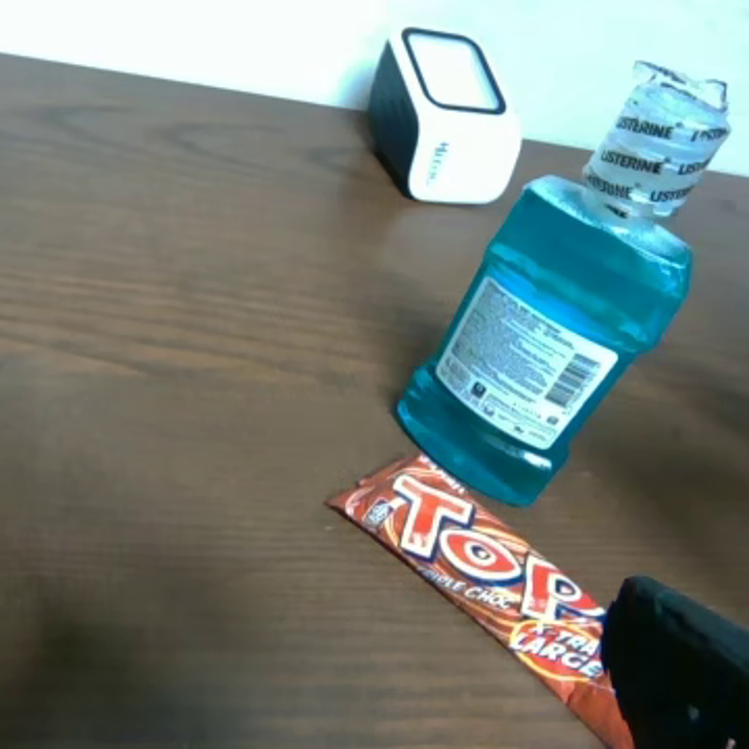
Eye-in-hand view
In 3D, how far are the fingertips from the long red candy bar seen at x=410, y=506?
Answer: about 19.7 centimeters
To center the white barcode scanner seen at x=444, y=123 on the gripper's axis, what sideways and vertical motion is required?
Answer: right: 11.6 centimeters / up: 2.4 centimeters
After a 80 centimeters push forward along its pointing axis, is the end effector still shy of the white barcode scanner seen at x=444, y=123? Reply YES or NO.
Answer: NO
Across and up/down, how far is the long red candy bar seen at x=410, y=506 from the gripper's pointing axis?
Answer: right: 5.7 centimeters / down: 10.1 centimeters
